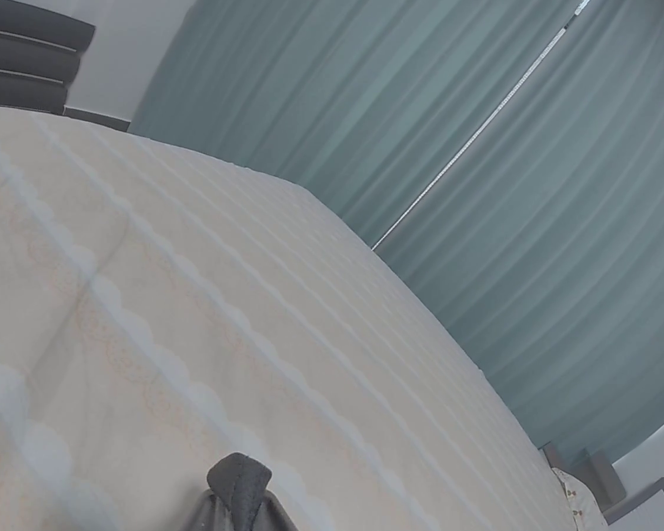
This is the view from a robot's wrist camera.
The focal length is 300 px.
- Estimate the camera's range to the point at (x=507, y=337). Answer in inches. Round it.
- 52 in
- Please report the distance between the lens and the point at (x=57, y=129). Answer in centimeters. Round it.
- 25 cm
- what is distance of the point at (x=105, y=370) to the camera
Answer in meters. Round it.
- 0.11 m
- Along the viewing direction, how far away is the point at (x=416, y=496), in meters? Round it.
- 0.21 m
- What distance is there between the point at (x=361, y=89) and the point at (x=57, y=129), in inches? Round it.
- 51 in
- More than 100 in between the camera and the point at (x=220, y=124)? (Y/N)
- N
